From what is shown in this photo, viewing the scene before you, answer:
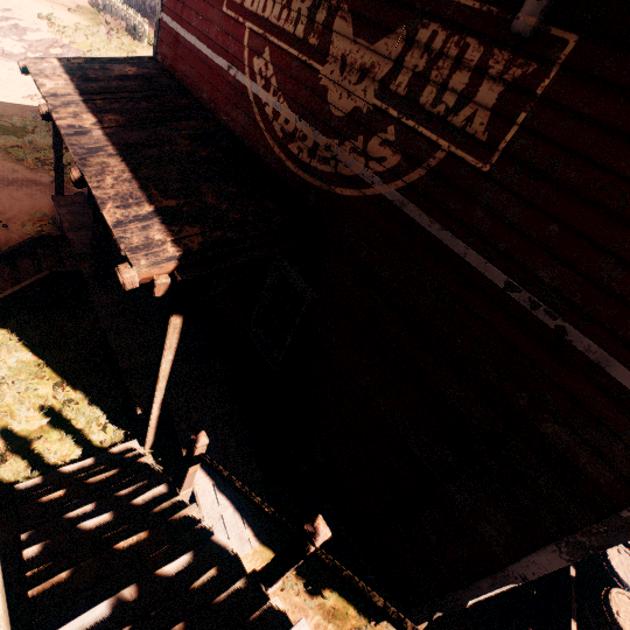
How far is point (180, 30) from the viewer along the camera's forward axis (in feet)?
20.9

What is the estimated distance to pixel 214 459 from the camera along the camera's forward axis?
5797 millimetres

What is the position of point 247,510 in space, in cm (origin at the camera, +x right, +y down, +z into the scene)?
(-104, 295, 582)

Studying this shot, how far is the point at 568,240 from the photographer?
9.35ft

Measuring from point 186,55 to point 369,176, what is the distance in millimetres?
4948

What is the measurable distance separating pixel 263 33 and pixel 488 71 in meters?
3.35

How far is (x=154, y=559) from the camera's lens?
12.1ft

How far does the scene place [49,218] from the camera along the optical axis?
878cm

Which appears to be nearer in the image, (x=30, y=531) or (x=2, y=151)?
(x=30, y=531)

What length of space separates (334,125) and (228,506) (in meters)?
5.45

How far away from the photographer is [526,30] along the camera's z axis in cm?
267

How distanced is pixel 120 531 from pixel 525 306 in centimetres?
459

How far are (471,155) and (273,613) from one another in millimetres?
4087

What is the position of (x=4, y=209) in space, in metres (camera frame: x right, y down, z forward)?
(-7.49, -2.55, 8.50)

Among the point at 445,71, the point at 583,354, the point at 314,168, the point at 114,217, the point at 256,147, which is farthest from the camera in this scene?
the point at 256,147

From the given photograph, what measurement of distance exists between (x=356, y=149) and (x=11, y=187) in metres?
9.85

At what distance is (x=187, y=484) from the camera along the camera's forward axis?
4.57 meters

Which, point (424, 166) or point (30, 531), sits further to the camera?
point (30, 531)

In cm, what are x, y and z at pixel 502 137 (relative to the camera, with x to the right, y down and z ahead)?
(151, -145, 301)

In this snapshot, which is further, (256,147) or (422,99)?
(256,147)

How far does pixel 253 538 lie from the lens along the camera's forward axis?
5728 millimetres

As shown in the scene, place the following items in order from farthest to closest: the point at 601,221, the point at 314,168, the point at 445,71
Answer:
1. the point at 314,168
2. the point at 445,71
3. the point at 601,221

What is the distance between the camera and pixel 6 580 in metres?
4.42
